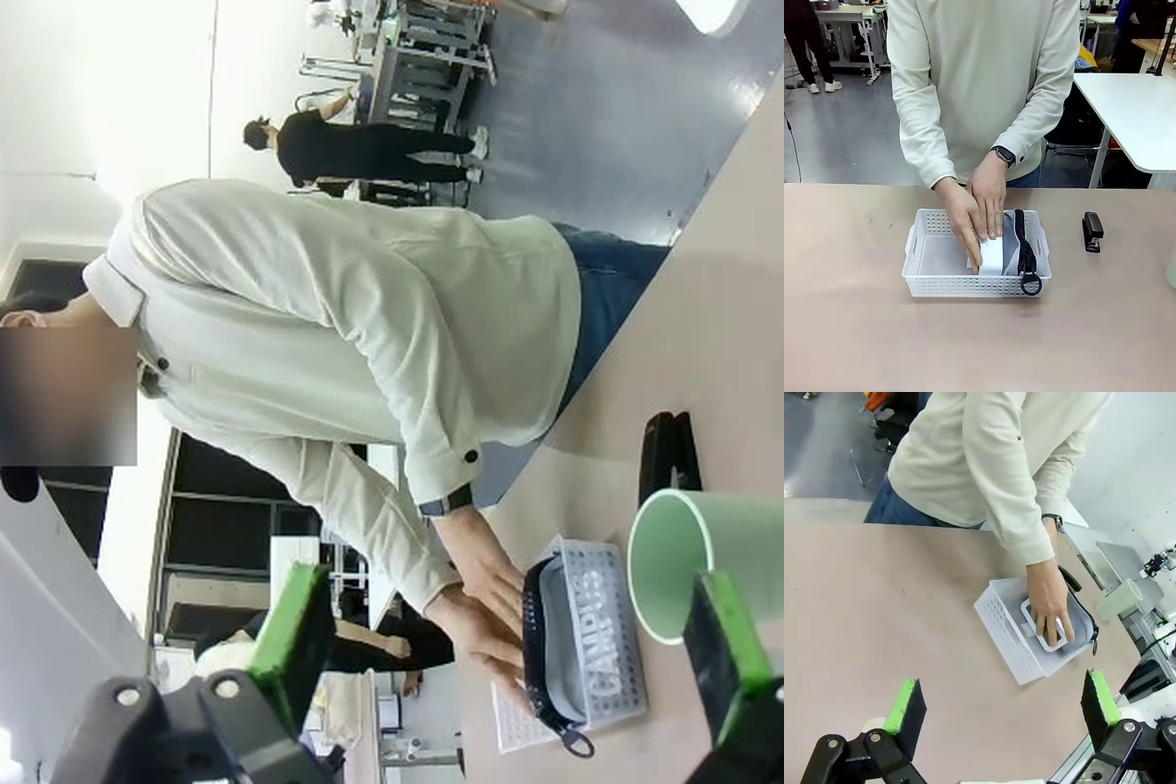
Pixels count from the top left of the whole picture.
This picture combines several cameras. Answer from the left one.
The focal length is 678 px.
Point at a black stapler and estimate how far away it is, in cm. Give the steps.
Pixel: (670, 453)
Edges: (640, 460), (694, 450)
Size in pixels = √((694 - 640)² + (460 - 450)²) = 55 px
Real size ≈ 5.1 cm
Depth = focal length · real size / size in pixels = 678 · 5.1 / 55 = 62.9 cm
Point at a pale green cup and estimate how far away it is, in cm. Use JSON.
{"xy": [750, 563], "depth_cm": 32.8}
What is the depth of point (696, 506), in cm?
34.1
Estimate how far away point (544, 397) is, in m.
0.94
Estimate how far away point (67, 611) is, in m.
3.28
